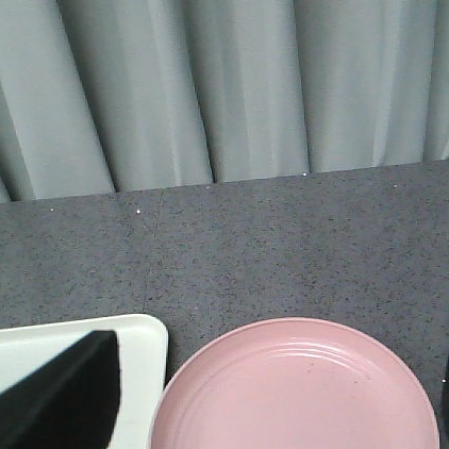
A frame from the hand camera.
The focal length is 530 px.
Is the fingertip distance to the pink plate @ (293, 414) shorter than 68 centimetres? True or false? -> true
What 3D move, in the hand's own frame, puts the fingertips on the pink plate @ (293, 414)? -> 0.8 centimetres right / 19.6 centimetres down / 22.4 centimetres forward
